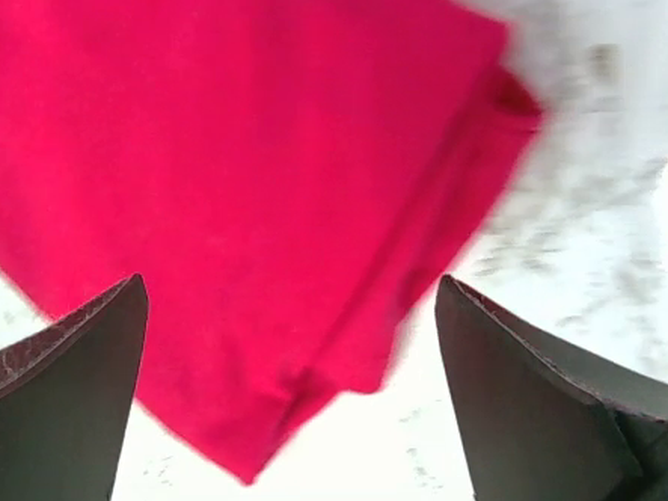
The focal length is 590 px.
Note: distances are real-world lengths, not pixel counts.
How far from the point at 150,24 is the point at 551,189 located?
0.18m

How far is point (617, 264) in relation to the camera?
0.22m

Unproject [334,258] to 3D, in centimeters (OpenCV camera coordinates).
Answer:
(0.0, 0.3, 23.6)

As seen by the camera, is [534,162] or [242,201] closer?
[534,162]

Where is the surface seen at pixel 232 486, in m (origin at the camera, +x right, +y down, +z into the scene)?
(-0.057, 0.132, 0.334)

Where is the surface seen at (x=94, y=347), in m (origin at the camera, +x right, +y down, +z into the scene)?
(-0.045, 0.018, 0.110)

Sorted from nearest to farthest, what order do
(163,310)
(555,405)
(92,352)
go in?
(555,405)
(92,352)
(163,310)

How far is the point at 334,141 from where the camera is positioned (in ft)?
0.72

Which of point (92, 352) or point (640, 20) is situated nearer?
point (92, 352)

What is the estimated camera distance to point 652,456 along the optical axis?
0.207 ft

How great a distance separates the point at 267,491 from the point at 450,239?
0.18 metres

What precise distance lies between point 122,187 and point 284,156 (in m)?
0.10

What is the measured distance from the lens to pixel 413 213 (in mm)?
216

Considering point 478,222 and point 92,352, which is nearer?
point 92,352

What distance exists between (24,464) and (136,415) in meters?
0.29

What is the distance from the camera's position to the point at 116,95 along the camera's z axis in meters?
0.27

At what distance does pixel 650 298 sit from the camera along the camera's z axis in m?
0.22

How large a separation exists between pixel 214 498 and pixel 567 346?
29.2 centimetres

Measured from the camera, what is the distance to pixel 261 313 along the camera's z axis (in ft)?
0.87

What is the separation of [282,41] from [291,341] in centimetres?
12.9

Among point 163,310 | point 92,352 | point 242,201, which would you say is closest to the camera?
point 92,352

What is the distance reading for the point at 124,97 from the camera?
26.4 cm

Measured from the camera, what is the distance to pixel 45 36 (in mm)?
261
